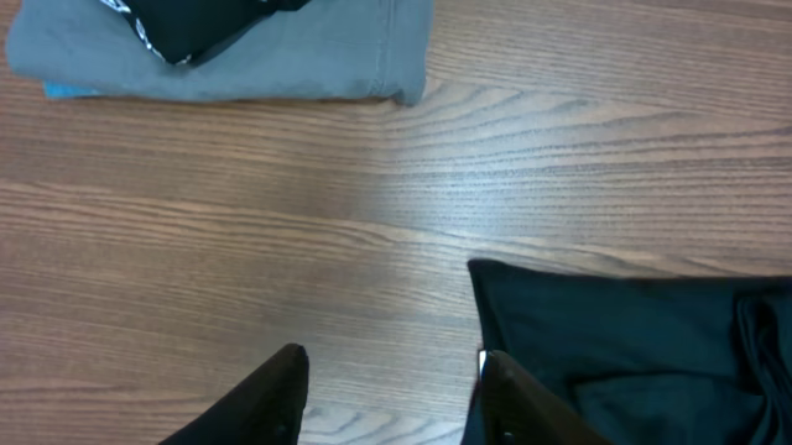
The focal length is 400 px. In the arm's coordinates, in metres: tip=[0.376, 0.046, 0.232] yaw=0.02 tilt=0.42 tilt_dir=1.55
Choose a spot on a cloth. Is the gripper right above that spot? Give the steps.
Cloth: pixel (661, 352)
Spot straight below the gripper: (390, 253)
Offset right in the image ≈ 0.224 m
Offset up in the image ≈ -0.079 m
Image right, in the arm's axes = (cos(yaw), sin(yaw)) = (cos(0.02), sin(0.02)) = (1.000, 0.020)
Image up, in the arm's axes = (-sin(yaw), cos(yaw)) = (-0.020, 1.000)
Move = offset right * image right + offset up * image up = 0.224 * (1.000, 0.020) + (-0.079) * (-0.020, 1.000) = (0.226, -0.075) m
Target = tip + move = (0.376, 0.046) + (0.226, -0.075) = (0.602, -0.029) m
Length of the move = sqrt(0.226^2 + (-0.075)^2) = 0.238 m
Lined up (within 0.02 m)? 0.238 >= 0.02, so no
